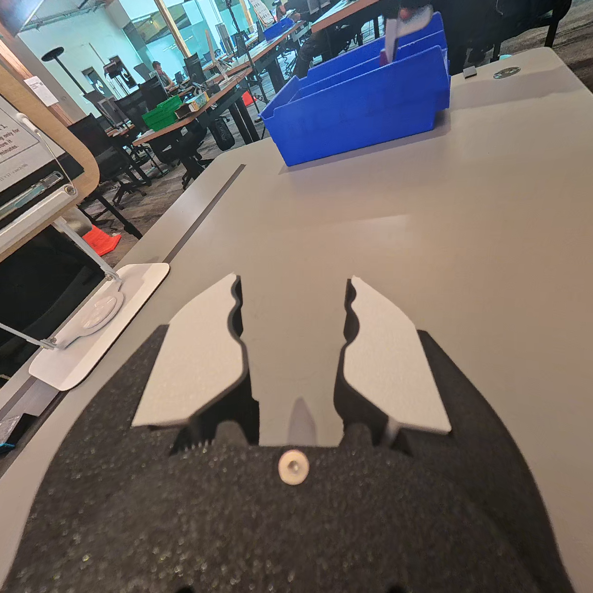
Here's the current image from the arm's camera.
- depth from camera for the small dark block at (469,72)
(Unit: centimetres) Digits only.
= 46.2
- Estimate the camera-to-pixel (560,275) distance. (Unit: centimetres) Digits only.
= 18.7
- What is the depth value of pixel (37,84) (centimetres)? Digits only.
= 419.5
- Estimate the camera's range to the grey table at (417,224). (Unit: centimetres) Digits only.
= 27.5
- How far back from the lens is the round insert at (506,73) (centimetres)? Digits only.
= 41.3
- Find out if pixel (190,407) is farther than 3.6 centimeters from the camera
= yes
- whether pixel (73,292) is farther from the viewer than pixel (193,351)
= yes
